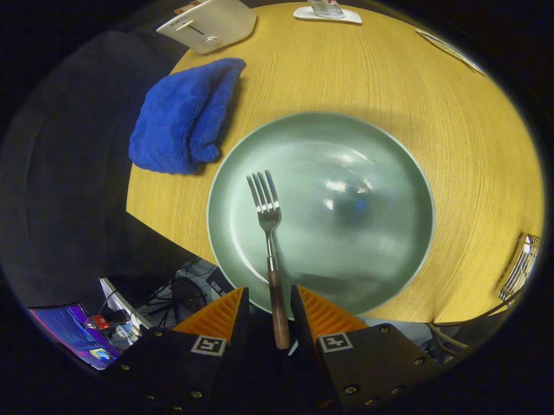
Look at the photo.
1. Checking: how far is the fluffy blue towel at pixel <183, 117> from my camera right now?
The fluffy blue towel at pixel <183, 117> is at a depth of 157 mm.
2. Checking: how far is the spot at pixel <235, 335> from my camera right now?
The spot at pixel <235, 335> is at a depth of 73 mm.
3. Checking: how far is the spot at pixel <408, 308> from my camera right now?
The spot at pixel <408, 308> is at a depth of 130 mm.
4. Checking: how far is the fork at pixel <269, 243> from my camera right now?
The fork at pixel <269, 243> is at a depth of 173 mm.
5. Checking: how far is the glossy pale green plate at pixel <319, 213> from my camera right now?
The glossy pale green plate at pixel <319, 213> is at a depth of 166 mm.
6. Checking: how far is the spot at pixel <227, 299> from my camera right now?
The spot at pixel <227, 299> is at a depth of 112 mm.
